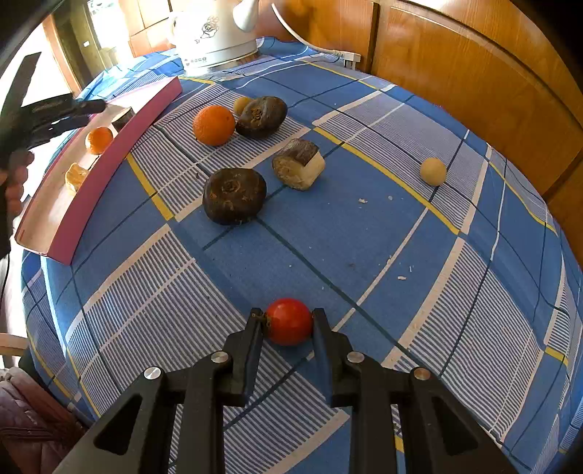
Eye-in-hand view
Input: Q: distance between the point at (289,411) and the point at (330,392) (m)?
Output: Just about 0.05 meters.
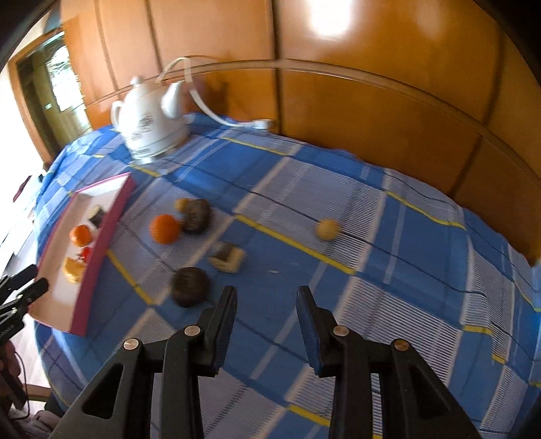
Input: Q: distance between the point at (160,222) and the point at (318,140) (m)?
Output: Just about 0.33 meters.
